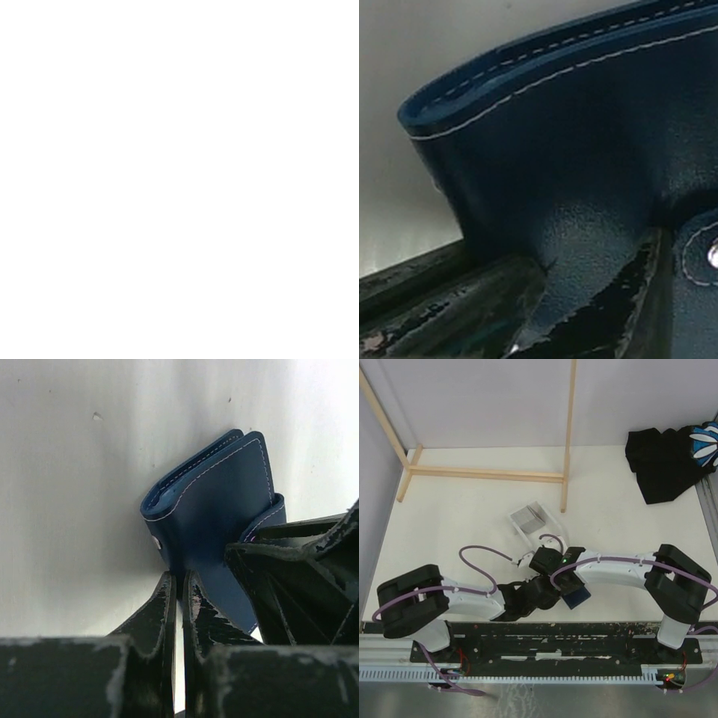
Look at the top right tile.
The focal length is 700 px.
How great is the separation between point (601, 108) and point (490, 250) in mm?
35

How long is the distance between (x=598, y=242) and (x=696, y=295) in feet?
0.09

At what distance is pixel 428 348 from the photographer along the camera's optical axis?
0.12 meters

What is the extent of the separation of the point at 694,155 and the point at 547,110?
0.03 metres

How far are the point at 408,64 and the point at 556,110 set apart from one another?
0.100 ft

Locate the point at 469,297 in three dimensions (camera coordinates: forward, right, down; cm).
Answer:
(12.8, -1.1, 2.0)

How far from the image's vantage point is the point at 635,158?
135 millimetres

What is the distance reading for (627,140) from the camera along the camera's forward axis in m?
0.13

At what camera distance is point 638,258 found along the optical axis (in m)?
0.12

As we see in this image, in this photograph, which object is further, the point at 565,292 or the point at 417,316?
the point at 565,292

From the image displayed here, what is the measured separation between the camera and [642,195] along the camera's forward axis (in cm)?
13.8

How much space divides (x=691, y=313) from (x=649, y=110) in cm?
4.9

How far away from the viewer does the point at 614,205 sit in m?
0.14

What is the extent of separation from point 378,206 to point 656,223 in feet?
0.19

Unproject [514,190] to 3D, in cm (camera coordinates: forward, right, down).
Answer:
(13.5, -0.4, 0.2)

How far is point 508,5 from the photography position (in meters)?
0.13

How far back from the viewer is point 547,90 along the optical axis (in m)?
0.13

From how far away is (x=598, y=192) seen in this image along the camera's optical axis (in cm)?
13.7

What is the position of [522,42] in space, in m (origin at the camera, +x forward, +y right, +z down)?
(0.135, -0.002, -0.026)
